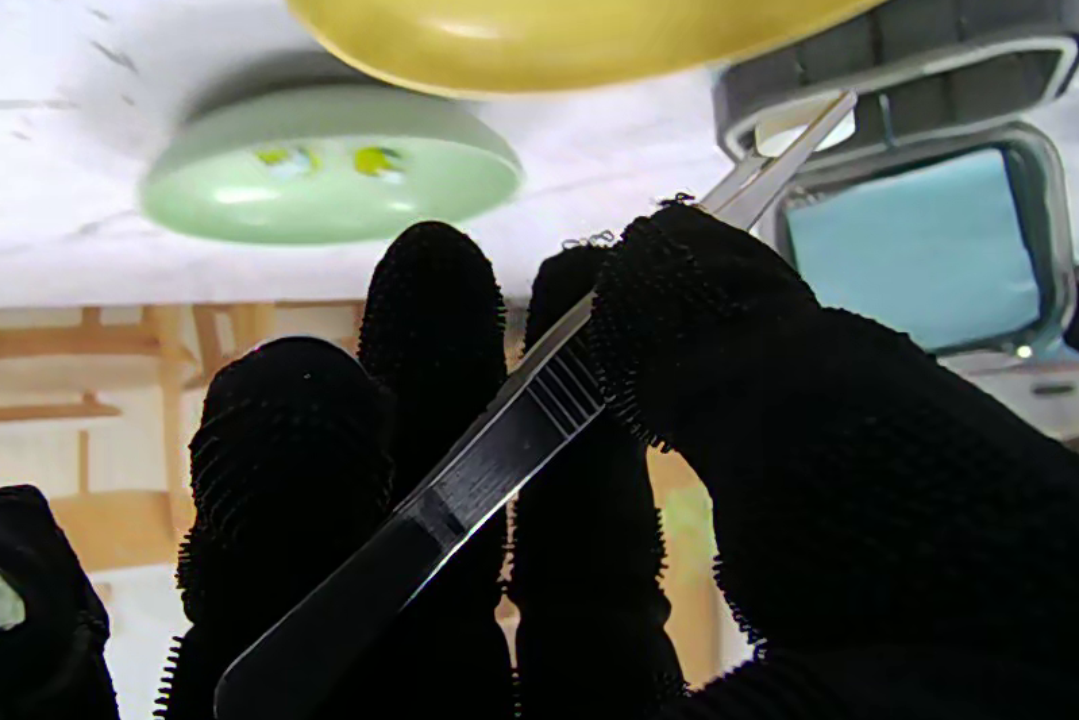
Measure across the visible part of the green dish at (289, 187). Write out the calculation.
True span: about 8.6 cm
Edge pixels: (145, 180), (511, 149)
Apparent span = sqrt((511 - 145)^2 + (180 - 149)^2) = 367 px
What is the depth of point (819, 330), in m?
0.071
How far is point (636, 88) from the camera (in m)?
0.190
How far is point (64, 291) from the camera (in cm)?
35.9
